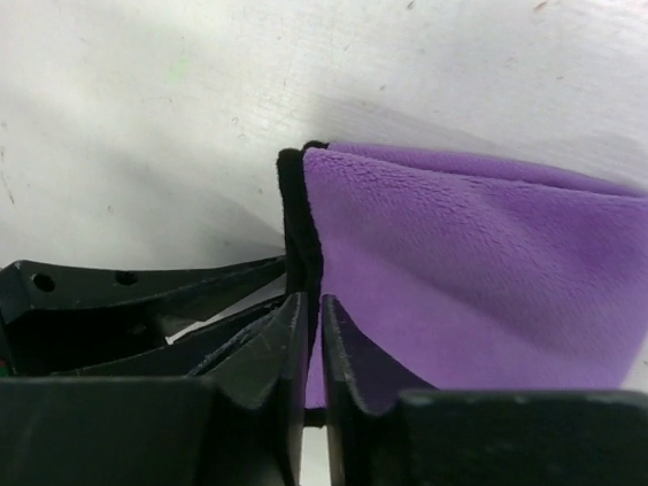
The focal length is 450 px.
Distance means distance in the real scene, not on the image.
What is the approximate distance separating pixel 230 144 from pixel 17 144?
0.546 feet

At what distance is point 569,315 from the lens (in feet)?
0.52

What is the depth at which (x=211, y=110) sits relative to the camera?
22.0cm

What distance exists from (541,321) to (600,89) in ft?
0.27

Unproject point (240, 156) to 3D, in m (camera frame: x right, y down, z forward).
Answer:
(-0.041, -0.042, 0.224)

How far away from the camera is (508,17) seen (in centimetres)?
15.7

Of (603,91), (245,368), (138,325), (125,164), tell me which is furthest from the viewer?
(125,164)

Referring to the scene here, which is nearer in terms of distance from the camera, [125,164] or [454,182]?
[454,182]

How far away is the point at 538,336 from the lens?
168 mm

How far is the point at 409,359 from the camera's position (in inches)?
8.00

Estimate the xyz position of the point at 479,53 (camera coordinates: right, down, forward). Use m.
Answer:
(0.056, -0.069, 0.165)

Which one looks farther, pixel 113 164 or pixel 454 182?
pixel 113 164

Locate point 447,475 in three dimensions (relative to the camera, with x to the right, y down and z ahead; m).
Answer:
(0.009, 0.018, 0.034)

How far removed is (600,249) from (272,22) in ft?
0.50

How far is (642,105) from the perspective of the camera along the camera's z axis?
152 mm

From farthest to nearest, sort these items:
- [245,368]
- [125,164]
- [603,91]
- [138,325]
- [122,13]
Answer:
[125,164], [122,13], [138,325], [603,91], [245,368]

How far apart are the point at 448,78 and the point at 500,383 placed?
12.3cm

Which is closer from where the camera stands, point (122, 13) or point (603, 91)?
point (603, 91)

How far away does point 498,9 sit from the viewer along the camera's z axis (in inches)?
6.19

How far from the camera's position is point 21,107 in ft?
0.90

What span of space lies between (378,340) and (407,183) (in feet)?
0.26

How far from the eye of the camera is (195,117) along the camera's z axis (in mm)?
225

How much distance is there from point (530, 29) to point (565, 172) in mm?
52
